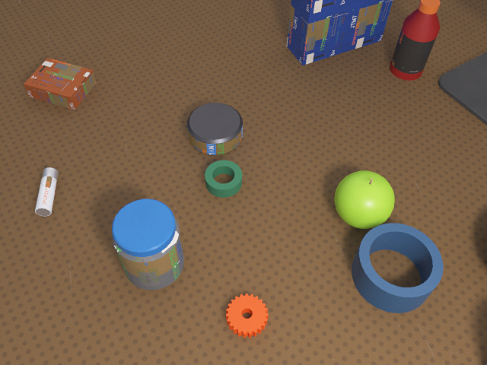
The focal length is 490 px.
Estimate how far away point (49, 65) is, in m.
0.820
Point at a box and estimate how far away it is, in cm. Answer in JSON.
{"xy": [60, 83], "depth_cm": 79.4}
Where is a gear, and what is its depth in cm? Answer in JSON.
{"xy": [244, 323], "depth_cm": 57.8}
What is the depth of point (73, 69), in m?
0.814
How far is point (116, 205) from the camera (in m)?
0.690
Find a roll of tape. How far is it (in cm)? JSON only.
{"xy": [407, 247], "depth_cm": 63.5}
